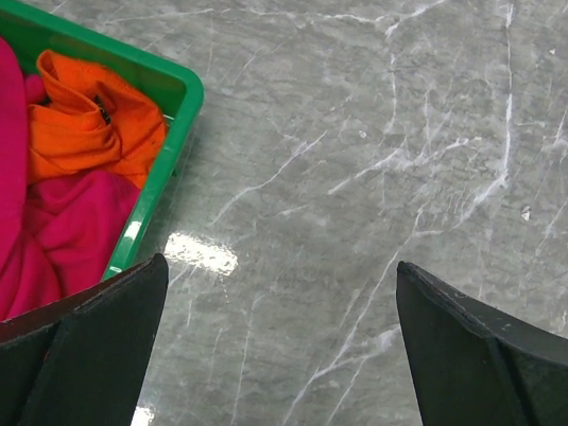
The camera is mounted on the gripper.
- From where this photo was taken, how far away is the surface at (182, 181)?
a: 285.4 cm b: 68.8 cm c: 140.1 cm d: 33.8 cm
- d
- Please give distance of the surface at (528, 203) from the surface at (182, 181).
a: 154.8 cm b: 32.3 cm c: 70.7 cm d: 338.8 cm
- b
- Need to know the nearer one: the surface at (9, 141) or the surface at (189, 180).
a: the surface at (189, 180) b: the surface at (9, 141)
- b
- Find the depth of the surface at (550, 70).
a: 43.4 cm b: 9.3 cm c: 20.1 cm d: 4.3 cm
- a
- What is the depth value of the surface at (528, 203)?
a: 18.7 cm b: 39.2 cm
- b
- From where the camera stands, is the surface at (42, 313) or the surface at (492, 349) closer?
a: the surface at (42, 313) b: the surface at (492, 349)
- b
- What is the distance between the surface at (492, 349) and the surface at (550, 70), measured point to point?
a: 47.1 cm b: 131.5 cm c: 78.7 cm
- a
